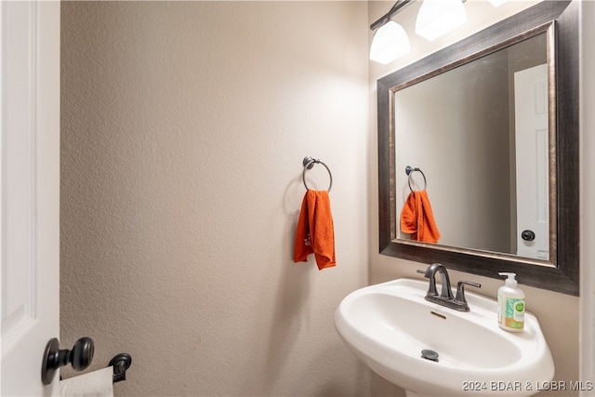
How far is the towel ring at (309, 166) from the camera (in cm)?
118.8
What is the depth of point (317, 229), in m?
1.114
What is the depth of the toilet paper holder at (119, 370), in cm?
84.0
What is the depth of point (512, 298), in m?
0.759
